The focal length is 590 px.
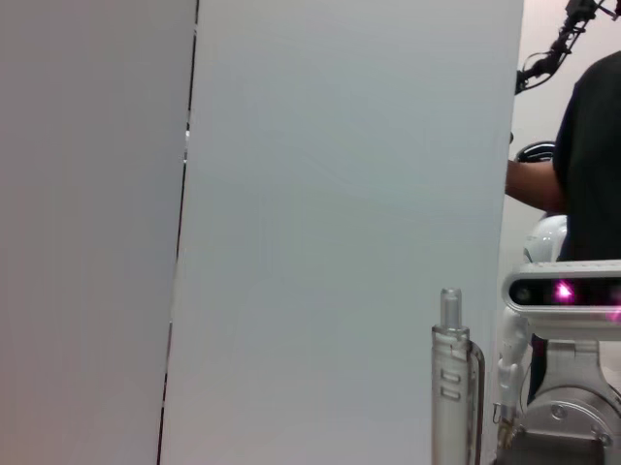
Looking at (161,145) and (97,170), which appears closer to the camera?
(97,170)

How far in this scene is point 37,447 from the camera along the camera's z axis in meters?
0.55

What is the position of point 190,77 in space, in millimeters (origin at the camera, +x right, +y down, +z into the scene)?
(-145, -203, 759)

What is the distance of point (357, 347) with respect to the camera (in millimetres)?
743

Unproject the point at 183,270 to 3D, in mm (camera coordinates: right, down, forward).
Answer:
(-158, 47, 776)

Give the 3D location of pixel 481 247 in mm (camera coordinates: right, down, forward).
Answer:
(214, 15, 714)

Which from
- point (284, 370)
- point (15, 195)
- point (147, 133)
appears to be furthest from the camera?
point (284, 370)

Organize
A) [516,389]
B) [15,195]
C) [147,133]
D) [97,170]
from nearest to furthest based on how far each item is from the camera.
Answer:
[15,195] → [97,170] → [147,133] → [516,389]

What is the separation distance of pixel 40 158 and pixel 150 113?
18.8 centimetres

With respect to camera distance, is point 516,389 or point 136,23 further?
point 516,389

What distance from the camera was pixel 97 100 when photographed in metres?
0.57

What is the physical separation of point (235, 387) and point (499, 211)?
15.71 inches

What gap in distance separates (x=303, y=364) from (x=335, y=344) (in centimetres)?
5.0

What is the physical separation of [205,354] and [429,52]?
1.556ft

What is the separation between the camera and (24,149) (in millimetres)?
485

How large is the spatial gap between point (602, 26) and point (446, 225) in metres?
1.86

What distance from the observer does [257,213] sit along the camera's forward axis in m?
0.76

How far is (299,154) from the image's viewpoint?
2.449 feet

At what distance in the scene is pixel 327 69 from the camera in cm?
73.8

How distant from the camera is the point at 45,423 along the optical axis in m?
0.55

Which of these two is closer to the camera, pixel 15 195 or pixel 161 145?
pixel 15 195

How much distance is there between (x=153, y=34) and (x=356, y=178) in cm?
28.8

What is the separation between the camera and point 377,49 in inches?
28.67
